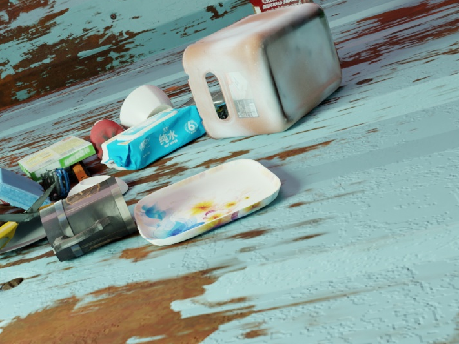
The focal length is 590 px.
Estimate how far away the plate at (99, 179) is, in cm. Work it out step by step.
Edge pixels: (70, 190), (128, 187)
Actual size parallel to the image plane ≈ 9.8 cm
Size in pixels = sqrt((128 - 70)^2 + (190 - 187)^2) = 58 px
Distance = focal length * actual size / size in pixels = 590 * 9.8 / 58 = 99.7 cm
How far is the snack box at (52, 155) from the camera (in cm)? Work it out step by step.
Edge pixels: (24, 172), (89, 142)
Actual size parallel to the image plane ≈ 14.7 cm
Size in pixels = sqrt((89 - 24)^2 + (172 - 142)^2) = 72 px
Distance = focal length * actual size / size in pixels = 590 * 14.7 / 72 = 120.5 cm
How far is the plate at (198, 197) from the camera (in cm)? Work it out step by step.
Edge pixels: (138, 232), (277, 176)
Actual size parallel to the image plane ≈ 19.7 cm
Size in pixels = sqrt((277 - 138)^2 + (232 - 176)^2) = 150 px
Distance = focal length * actual size / size in pixels = 590 * 19.7 / 150 = 77.5 cm
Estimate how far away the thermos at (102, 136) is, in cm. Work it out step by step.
Edge pixels: (122, 126), (97, 157)
Actual size parallel to the image plane ≈ 8.5 cm
Size in pixels = sqrt((122 - 97)^2 + (157 - 126)^2) = 40 px
Distance = focal length * actual size / size in pixels = 590 * 8.5 / 40 = 125.4 cm
